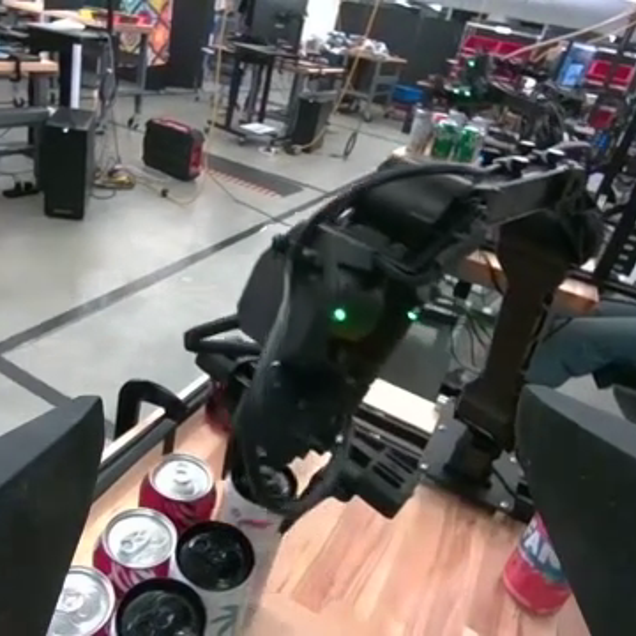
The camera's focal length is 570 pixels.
1. A person stands across from the camera looking straight at it. To that person, is the black-topped can at (212, 559) on the left or right side of the silver can at (80, 590)?
left
2. If the silver can at (80, 590) slid straight toward the gripper, which way would it move across this image, left or right?
right
3. Measuring the gap starting at the tall can at (135, 550) and ending at the gripper, which direction would the ruler point, from the camera's view, left or right?
right
